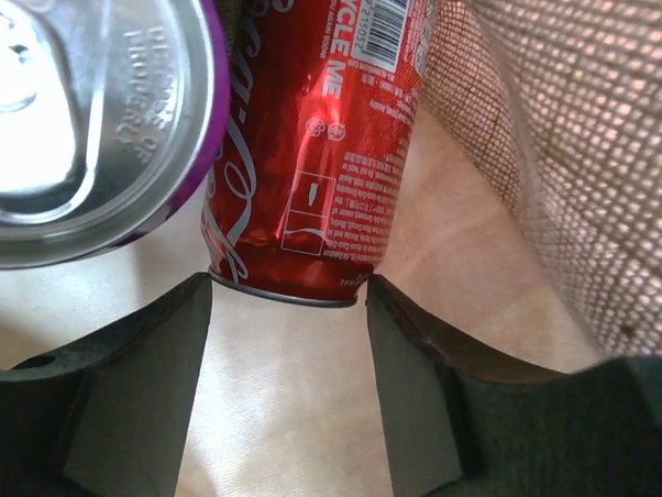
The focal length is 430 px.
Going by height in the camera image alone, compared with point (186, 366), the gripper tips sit higher.
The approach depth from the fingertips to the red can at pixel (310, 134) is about 1.1 cm.
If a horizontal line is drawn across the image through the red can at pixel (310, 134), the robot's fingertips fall below it.
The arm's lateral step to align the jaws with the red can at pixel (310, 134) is 0.7 cm right.
